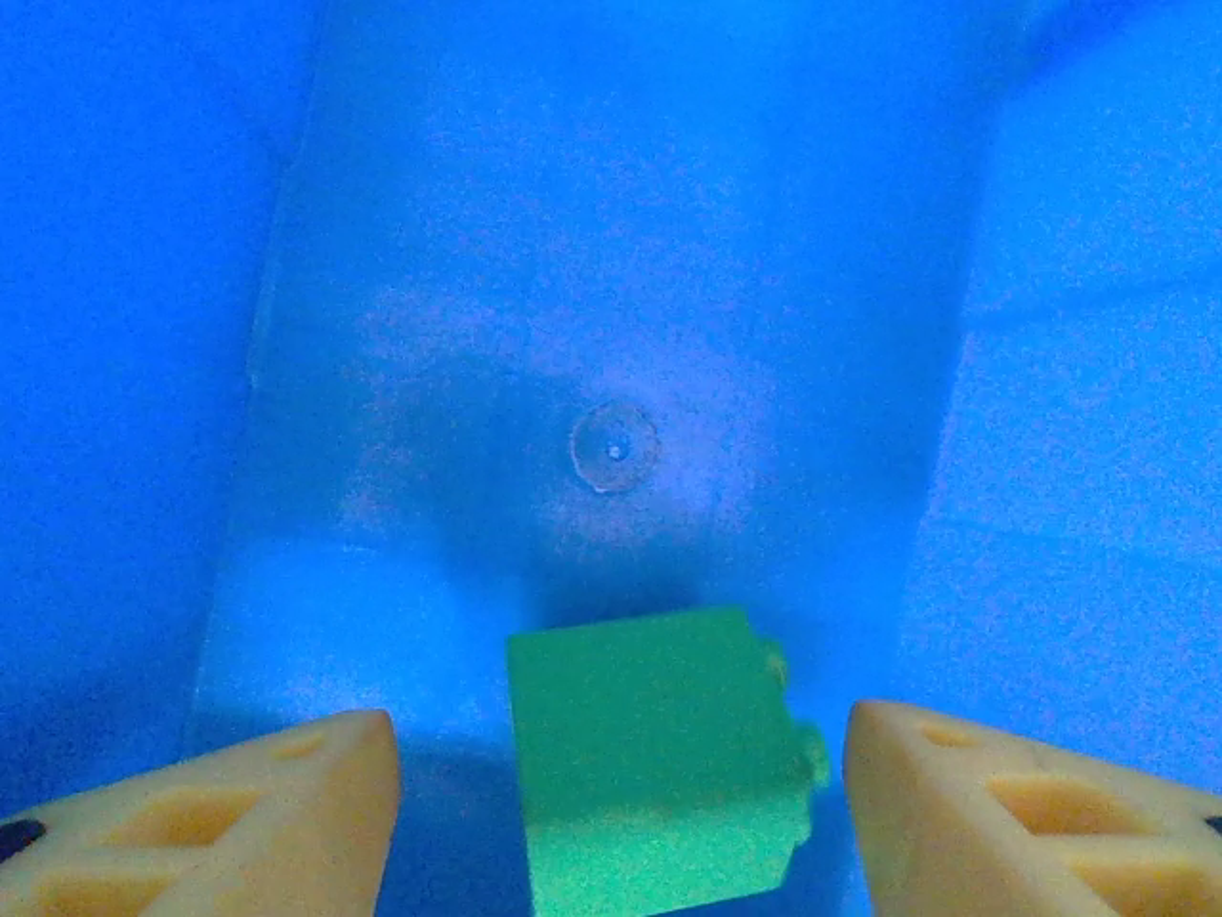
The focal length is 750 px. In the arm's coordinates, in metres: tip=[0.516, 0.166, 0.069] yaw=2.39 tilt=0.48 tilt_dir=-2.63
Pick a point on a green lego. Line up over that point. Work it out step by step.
Green lego: at (659, 812)
Going straight down, the gripper lands at: (614, 725)
Error right in the image ≈ 0.004 m
Error up in the image ≈ -0.009 m
Image right, in the arm's axes = (cos(yaw), sin(yaw)) = (cos(2.39), sin(2.39)) = (-0.731, 0.683)
Image up, in the arm's axes = (-sin(yaw), cos(yaw)) = (-0.683, -0.731)
Move = error right · image right + error up · image up = 0.004 · (-0.731, 0.683) + (-0.009) · (-0.683, -0.731) = (0.003, 0.009) m
New position = tip + move = (0.516, 0.166) + (0.003, 0.009) = (0.519, 0.175) m
Distance to move = √(0.003² + 0.009²) = 0.009 m
Lined up before moving (within 0.02 m)? 0.009 < 0.02, so yes
